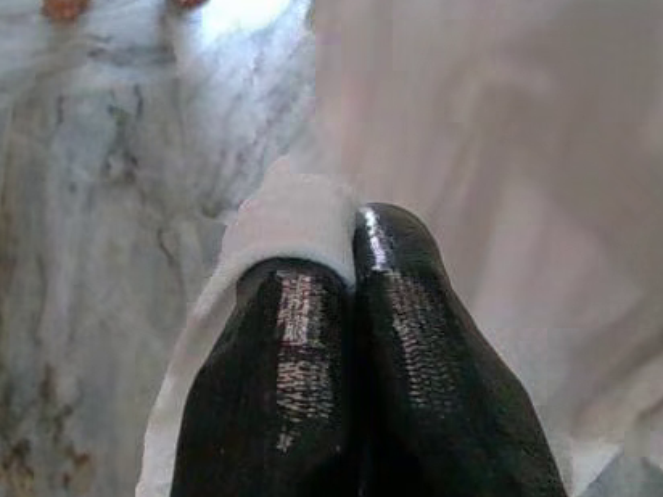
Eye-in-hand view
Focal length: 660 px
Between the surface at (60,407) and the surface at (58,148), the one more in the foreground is the surface at (60,407).
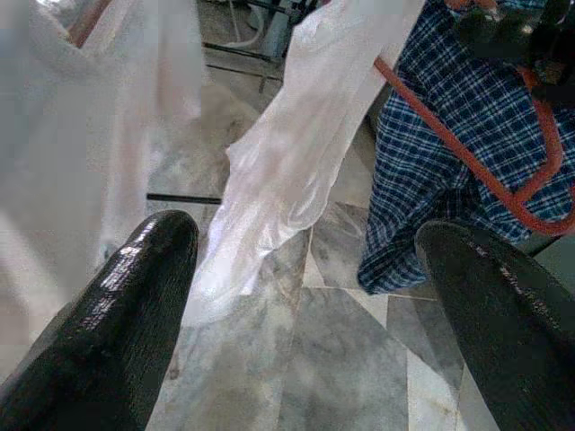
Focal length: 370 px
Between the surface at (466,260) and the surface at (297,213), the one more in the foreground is the surface at (466,260).
